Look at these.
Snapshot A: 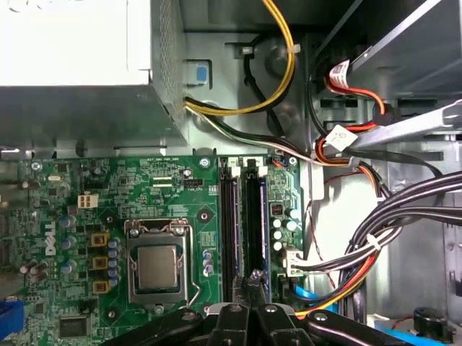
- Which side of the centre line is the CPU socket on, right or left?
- left
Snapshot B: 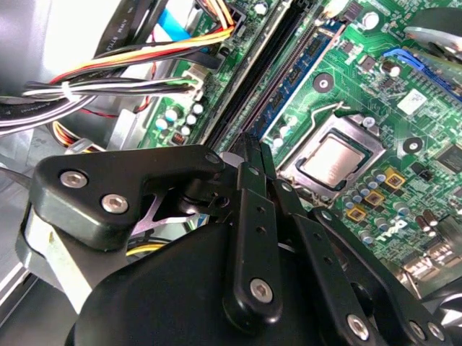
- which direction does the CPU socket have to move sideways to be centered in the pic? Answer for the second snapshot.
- left
